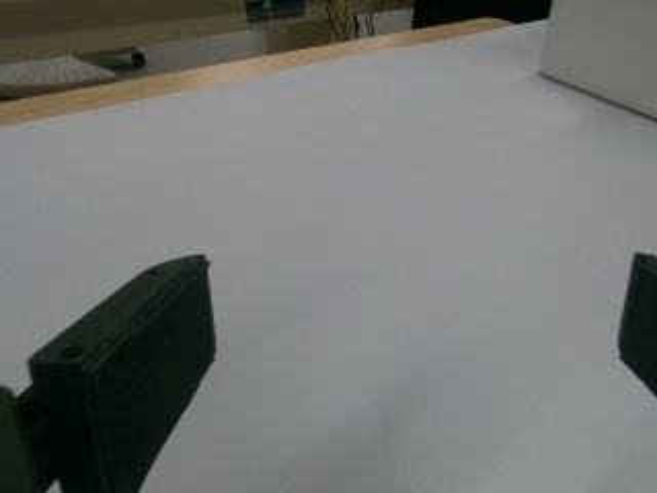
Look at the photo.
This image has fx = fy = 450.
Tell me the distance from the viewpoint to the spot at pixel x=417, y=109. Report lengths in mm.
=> ~367 millimetres
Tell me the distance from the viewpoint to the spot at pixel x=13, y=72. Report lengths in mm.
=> ~1645 millimetres
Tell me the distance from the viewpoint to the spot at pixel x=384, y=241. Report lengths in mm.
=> ~240 millimetres
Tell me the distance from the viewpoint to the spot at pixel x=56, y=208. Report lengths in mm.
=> ~258 millimetres
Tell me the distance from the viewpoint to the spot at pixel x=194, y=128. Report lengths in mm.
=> ~331 millimetres
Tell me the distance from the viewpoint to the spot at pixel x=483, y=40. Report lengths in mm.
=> ~517 millimetres
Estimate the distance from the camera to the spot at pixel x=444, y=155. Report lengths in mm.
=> ~312 millimetres
